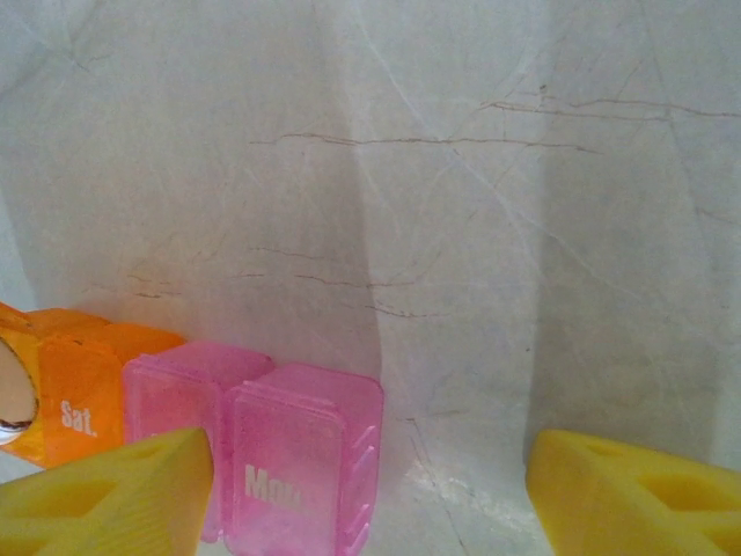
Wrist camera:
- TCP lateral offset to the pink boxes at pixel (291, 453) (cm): left: 1.6
